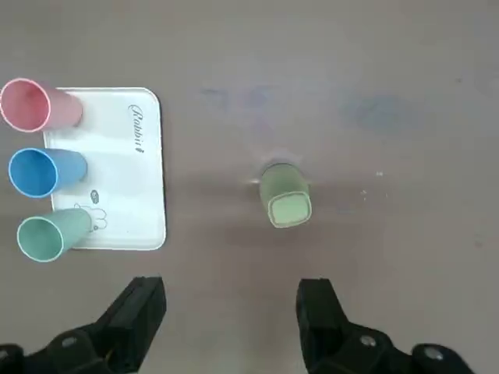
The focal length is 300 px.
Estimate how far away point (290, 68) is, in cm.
52.2
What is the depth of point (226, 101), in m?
0.538
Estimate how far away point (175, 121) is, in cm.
54.8
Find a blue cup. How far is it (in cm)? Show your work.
Location: (35, 172)
Edges: (47, 148), (47, 195)
Size in pixels = 195 − 148 = 47 px
Physical size ≈ 7.8 cm
Depth = focal length × physical size ÷ size in pixels = 300 × 7.8 ÷ 47 = 49.8 cm
